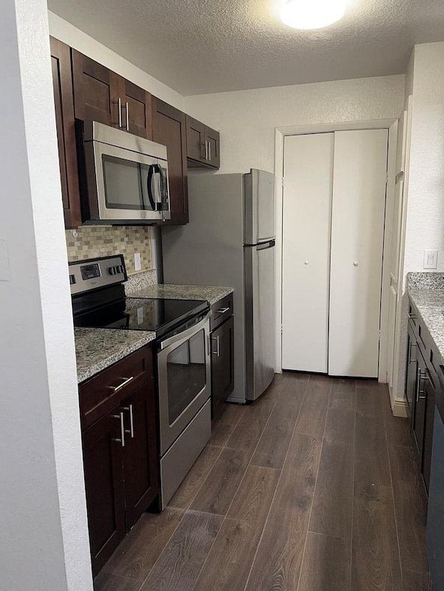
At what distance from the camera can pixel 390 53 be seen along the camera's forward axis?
2.80m

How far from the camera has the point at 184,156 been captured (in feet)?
9.79

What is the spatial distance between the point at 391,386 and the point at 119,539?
227 cm

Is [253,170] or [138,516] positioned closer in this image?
[138,516]

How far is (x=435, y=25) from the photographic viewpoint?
7.79 feet

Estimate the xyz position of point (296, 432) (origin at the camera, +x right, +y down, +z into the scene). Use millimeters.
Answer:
(485, 895, 2864)

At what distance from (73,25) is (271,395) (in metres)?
2.77

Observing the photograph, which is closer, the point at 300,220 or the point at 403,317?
the point at 403,317

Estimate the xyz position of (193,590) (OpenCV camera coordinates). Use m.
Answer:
(-0.11, 1.12, 1.67)

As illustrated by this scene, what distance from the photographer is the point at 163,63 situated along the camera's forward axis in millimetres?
2889

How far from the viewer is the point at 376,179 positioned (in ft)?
11.4

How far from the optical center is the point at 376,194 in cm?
349

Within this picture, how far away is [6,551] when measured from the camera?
1472 mm

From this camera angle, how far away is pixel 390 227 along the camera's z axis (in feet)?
11.4

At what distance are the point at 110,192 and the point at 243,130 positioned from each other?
1.96m

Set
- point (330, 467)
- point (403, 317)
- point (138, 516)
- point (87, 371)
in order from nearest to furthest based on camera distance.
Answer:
point (87, 371) → point (138, 516) → point (330, 467) → point (403, 317)

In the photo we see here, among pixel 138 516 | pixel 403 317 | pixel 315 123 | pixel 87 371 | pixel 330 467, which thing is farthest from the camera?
pixel 315 123

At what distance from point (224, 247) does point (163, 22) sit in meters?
1.42

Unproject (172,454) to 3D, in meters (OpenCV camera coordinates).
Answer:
(-0.24, 0.78, 2.17)

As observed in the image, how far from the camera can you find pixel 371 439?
9.01ft

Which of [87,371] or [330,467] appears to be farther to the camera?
[330,467]

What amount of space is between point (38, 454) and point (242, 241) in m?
2.06

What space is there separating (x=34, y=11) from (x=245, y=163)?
104 inches
